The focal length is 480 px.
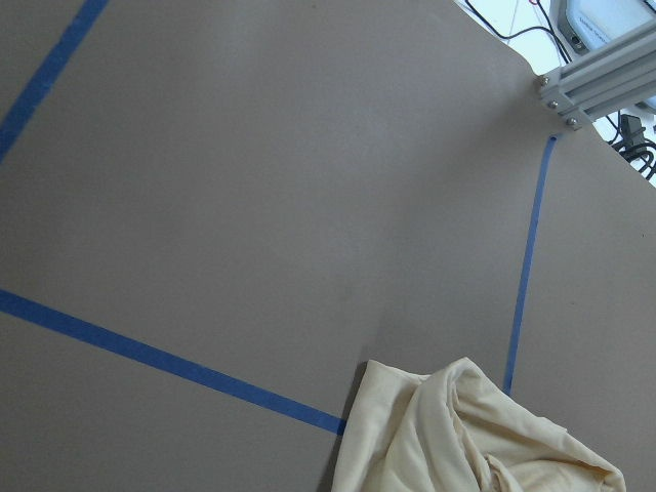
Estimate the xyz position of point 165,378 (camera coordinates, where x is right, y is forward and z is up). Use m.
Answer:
(-0.092, 0.269, -0.073)

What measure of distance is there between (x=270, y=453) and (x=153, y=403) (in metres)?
0.079

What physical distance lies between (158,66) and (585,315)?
445 mm

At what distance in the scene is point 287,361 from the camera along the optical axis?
0.308 metres

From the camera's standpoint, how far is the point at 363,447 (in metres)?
0.309

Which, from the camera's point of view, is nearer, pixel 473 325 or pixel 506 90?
pixel 473 325

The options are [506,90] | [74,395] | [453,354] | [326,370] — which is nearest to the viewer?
[74,395]

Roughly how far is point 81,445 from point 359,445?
0.534ft

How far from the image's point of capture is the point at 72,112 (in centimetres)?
26.7

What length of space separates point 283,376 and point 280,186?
0.127 metres

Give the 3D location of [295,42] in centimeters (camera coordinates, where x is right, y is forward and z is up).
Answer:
(-2.4, 35.3, 15.3)

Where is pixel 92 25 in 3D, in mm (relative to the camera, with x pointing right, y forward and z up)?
(-139, 280, 132)

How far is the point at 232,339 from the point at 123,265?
0.251ft

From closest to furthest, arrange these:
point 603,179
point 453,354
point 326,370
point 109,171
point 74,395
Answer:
point 74,395
point 109,171
point 326,370
point 453,354
point 603,179

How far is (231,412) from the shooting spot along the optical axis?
28.5cm

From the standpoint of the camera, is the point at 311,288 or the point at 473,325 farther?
the point at 473,325

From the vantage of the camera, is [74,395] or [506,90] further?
[506,90]

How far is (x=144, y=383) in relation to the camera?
26.3 centimetres

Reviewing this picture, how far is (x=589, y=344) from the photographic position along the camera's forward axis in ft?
1.556

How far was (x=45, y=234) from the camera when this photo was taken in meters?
0.251

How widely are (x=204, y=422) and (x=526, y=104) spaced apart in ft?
1.392

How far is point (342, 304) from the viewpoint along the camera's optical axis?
337 mm

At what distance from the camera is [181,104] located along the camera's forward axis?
300 millimetres
